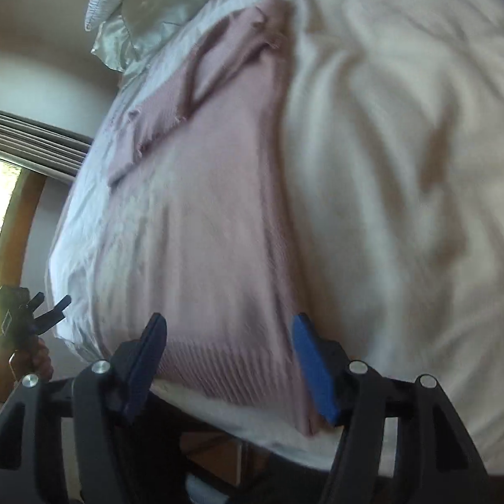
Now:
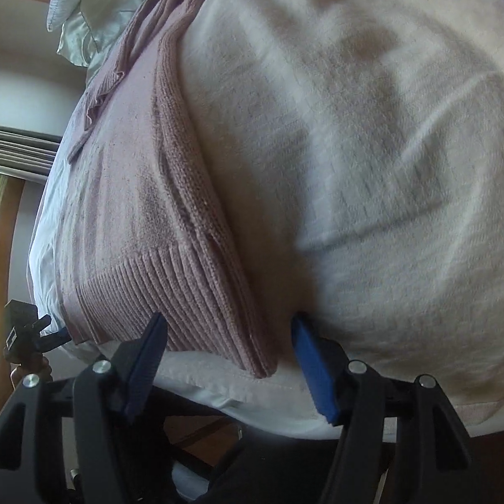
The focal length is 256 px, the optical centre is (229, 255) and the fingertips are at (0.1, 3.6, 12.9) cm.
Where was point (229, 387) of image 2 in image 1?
[275, 433]
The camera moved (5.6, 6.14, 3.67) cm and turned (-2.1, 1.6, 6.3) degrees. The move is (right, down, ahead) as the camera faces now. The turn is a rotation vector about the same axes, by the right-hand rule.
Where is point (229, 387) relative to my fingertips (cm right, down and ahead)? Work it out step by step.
Same point in image 1: (275, 433)
Lens distortion: too large to triangulate
Estimated depth ≈ 16.6 cm
Right of the camera ≈ 0.0 cm
Down from the camera ≈ 9.4 cm
Offset = (right, down, depth) - fingertips = (0.0, 9.4, 16.6) - (0.1, 3.6, 12.9) = (-0.1, 5.8, 3.7) cm
Between the fingers? no
